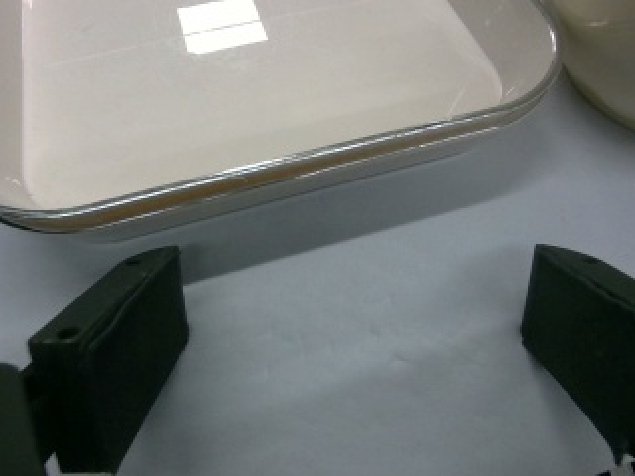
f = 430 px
The white tray seen at [229, 119] farther than the spot at [546, 352] by?
Answer: 5.2 cm
What's the spatial distance between the spot at [389, 60] and the white tray seen at [229, 119]?
Answer: 6.3 cm
Which is more close to camera, the spot at [163, 367] or the spot at [332, 381]?
Answer: the spot at [163, 367]
For my depth test, please say which of the spot at [389, 60] and the spot at [12, 278] is the farther object.
Answer: the spot at [389, 60]
In three-dimensional space, how far apart are the spot at [546, 352] and the spot at [163, 397]?
Answer: 9.0 cm
Give the depth of the spot at [225, 367] relative to the camera.
Answer: 11.0 cm
Range to the spot at [163, 397]?
Answer: 10.7 cm
